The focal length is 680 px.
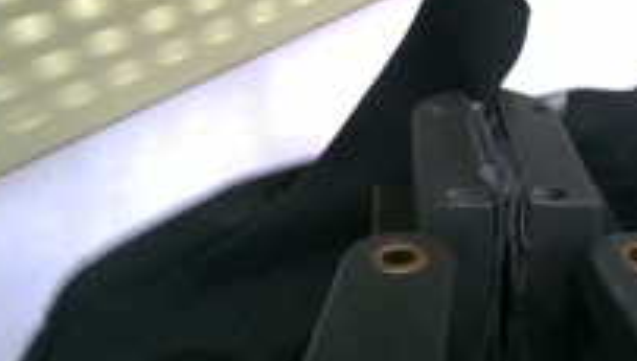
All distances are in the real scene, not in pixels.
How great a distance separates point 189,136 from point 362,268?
16.2cm

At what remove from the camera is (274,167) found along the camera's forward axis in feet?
0.719

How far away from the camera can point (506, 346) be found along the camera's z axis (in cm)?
8.2

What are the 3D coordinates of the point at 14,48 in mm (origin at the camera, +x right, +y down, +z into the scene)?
(-78, -35, 187)

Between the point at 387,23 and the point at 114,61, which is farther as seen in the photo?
the point at 387,23

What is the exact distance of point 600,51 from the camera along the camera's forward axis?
0.742ft

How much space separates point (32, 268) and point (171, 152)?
0.050 meters

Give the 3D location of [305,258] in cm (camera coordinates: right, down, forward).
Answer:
(-0.2, 2.0, 18.2)

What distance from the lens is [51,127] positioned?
0.218 m

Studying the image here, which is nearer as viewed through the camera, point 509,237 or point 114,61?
point 509,237

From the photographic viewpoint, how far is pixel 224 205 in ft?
0.684

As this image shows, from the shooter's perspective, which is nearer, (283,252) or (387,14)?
(283,252)

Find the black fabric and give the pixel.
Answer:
(447, 70)

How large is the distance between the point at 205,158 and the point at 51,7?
6.5cm

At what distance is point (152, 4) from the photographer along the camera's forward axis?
0.197 m

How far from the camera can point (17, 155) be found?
222 millimetres

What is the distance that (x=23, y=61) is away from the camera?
0.629 ft

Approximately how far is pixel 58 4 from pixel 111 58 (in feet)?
0.087
